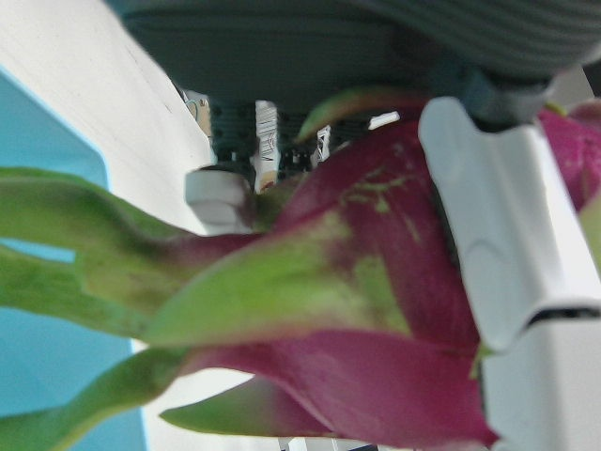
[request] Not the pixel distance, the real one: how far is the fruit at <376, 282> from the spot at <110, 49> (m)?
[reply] 0.782 m
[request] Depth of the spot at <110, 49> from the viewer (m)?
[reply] 0.725 m
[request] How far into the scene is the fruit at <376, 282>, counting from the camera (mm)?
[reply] 88 mm
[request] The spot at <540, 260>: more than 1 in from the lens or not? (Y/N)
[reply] Y
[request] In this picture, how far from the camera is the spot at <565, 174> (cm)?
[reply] 8.3 cm
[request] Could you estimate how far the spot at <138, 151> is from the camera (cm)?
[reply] 73.5 cm
